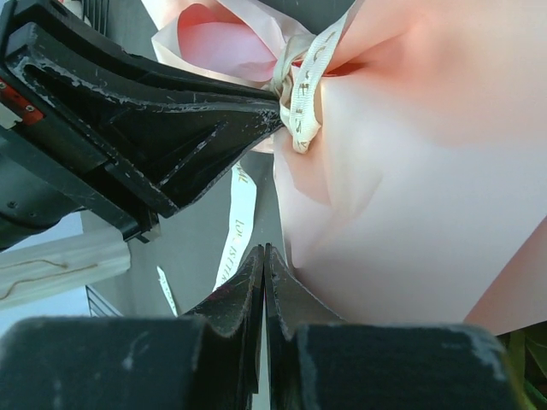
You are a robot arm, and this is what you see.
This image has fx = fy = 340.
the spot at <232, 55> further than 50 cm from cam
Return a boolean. False
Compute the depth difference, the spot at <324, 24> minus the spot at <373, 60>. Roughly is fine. The spot at <324, 24> sits 8 cm further back.
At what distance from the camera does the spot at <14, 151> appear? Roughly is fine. I'd estimate 12 cm.
